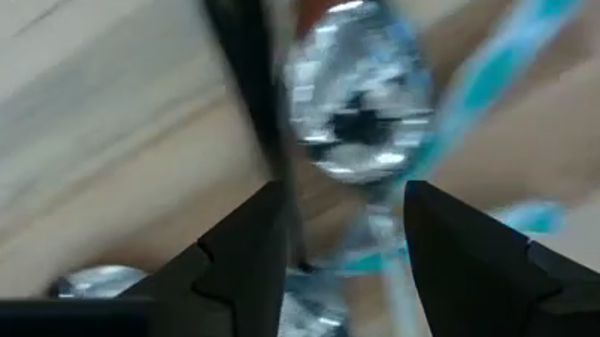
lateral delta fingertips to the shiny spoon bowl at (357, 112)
0.6cm right
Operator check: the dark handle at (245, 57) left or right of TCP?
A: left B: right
A: left
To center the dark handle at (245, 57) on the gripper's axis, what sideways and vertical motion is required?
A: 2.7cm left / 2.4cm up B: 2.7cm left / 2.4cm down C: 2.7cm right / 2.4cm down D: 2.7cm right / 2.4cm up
A: 2.7cm left / 2.4cm up
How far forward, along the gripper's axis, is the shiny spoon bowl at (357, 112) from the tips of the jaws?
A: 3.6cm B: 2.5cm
A: 3.6cm
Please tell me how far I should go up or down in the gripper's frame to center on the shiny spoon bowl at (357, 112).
0.9cm up
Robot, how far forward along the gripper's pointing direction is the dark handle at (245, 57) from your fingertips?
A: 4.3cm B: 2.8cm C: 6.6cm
A: 4.3cm
